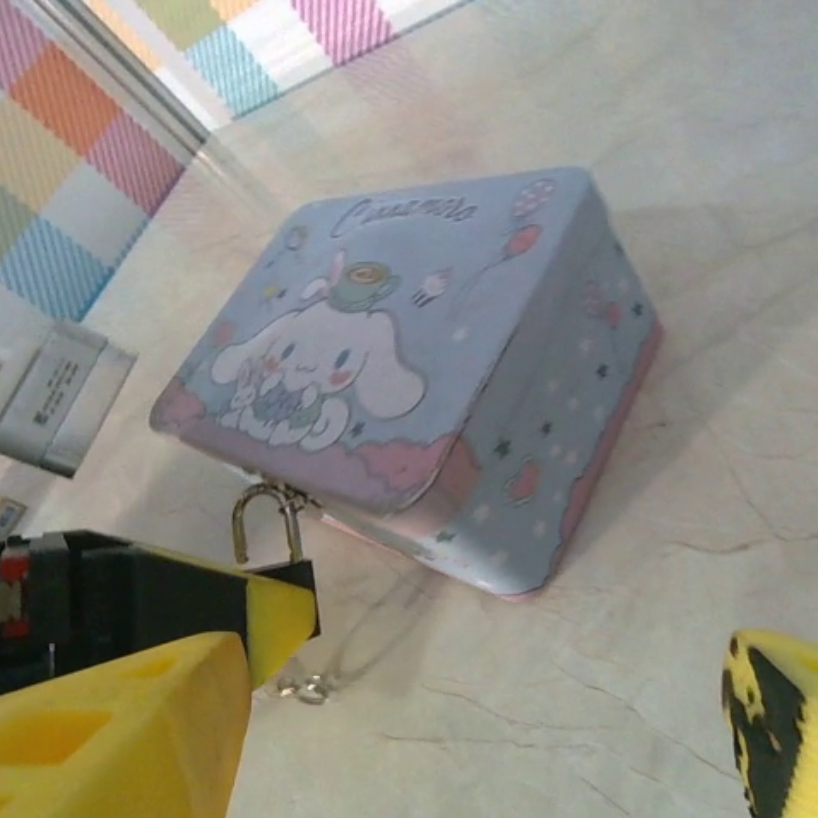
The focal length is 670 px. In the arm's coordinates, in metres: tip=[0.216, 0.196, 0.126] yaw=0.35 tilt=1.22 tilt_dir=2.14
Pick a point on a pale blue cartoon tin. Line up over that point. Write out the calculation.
Pale blue cartoon tin: pixel (394, 368)
Where the gripper would land: (718, 801)
Error right in the image: about -0.052 m
Error up in the image: about 0.114 m
Image right, in the arm's axes = (cos(yaw), sin(yaw)) = (cos(0.35), sin(0.35)) = (0.939, 0.343)
Image up, in the arm's axes = (-sin(yaw), cos(yaw)) = (-0.343, 0.939)
Move = error right * image right + error up * image up = -0.052 * (0.939, 0.343) + 0.114 * (-0.343, 0.939) = (-0.088, 0.089) m
Goal = tip + move = (0.216, 0.196) + (-0.088, 0.089) = (0.128, 0.285) m
Distance to move = sqrt((-0.088)^2 + 0.089^2) = 0.125 m
Already lined up (within 0.02 m)? 0.125 >= 0.02, so no
